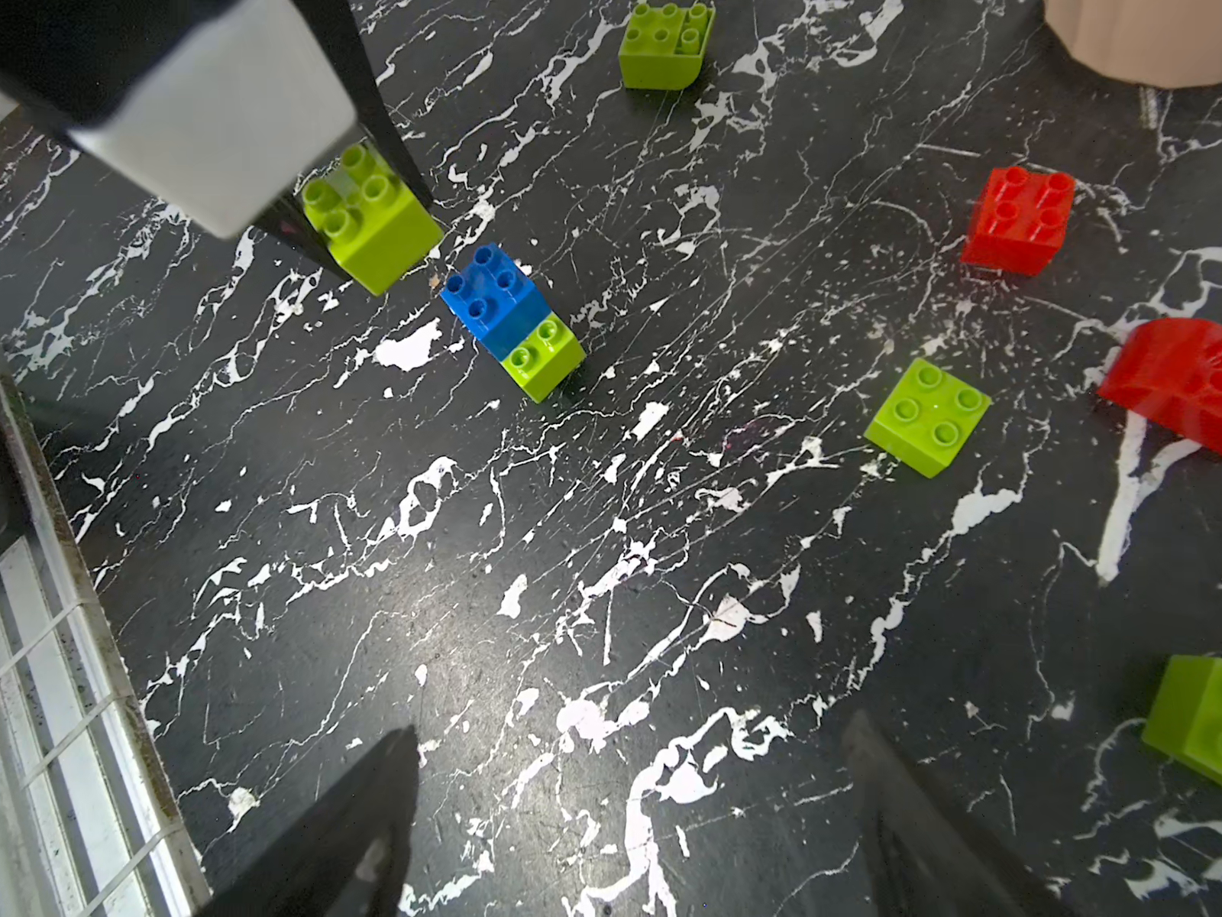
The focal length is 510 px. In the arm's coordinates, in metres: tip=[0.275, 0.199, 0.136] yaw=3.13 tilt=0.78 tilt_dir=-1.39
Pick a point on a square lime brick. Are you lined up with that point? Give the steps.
Square lime brick: at (925, 422)
Where the gripper would land if it went straight down: (696, 692)
Offset right in the image ~ 0.094 m
Offset up in the image ~ 0.095 m
Image right, in the arm's axes = (cos(yaw), sin(yaw)) = (cos(3.13), sin(3.13)) = (-1.000, 0.012)
Image up, in the arm's axes = (-sin(yaw), cos(yaw)) = (-0.012, -1.000)
Move = offset right * image right + offset up * image up = 0.094 * (-1.000, 0.012) + 0.095 * (-0.012, -1.000) = (-0.095, -0.094) m
Goal = tip + move = (0.275, 0.199) + (-0.095, -0.094) = (0.180, 0.105) m
Length of the move = sqrt((-0.095)**2 + (-0.094)**2) = 0.134 m
Lined up (within 0.02 m)? 0.134 >= 0.02, so no
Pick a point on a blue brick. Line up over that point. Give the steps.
Blue brick: at (497, 300)
Where the gripper would land if it went straight down: (696, 692)
Offset right in the image ~ -0.072 m
Offset up in the image ~ 0.141 m
Image right, in the arm's axes = (cos(yaw), sin(yaw)) = (cos(3.13), sin(3.13)) = (-1.000, 0.012)
Image up, in the arm's axes = (-sin(yaw), cos(yaw)) = (-0.012, -1.000)
Move = offset right * image right + offset up * image up = -0.072 * (-1.000, 0.012) + 0.141 * (-0.012, -1.000) = (0.070, -0.142) m
Goal = tip + move = (0.275, 0.199) + (0.070, -0.142) = (0.345, 0.057) m
Length of the move = sqrt(0.070**2 + (-0.142)**2) = 0.158 m
Already lined up (within 0.02 m)? 0.158 >= 0.02, so no
